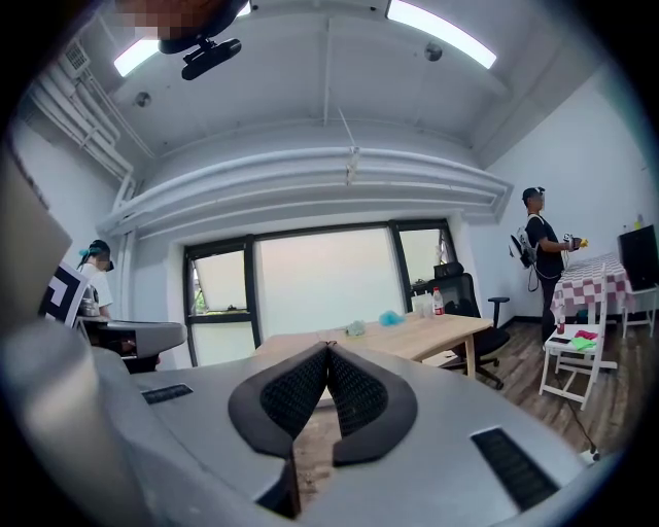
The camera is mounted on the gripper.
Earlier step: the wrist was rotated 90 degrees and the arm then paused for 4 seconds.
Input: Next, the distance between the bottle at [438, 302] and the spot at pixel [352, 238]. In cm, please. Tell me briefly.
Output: About 112cm.
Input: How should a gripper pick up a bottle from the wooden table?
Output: Close the jaws gently around the middle of its body and keep it upright while lifting.
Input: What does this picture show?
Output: A wide-angle view past a gripper's dark jaws shows a white room with a wooden table, an office chair, windows, and people standing at either side.
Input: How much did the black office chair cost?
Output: The photo can't tell me that.
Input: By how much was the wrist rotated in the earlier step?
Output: 90 degrees
